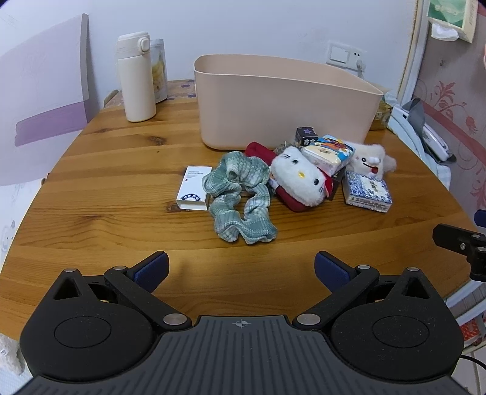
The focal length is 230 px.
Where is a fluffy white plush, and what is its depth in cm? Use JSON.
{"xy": [297, 176], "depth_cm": 22.1}
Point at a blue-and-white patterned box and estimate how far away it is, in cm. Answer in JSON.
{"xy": [367, 192], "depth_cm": 25.0}
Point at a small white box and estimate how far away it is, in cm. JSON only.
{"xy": [193, 196], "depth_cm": 23.8}
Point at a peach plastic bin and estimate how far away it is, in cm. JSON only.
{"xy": [252, 97], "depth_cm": 25.8}
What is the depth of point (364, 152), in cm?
27.6
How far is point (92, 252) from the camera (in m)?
0.192
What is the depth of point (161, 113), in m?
0.428
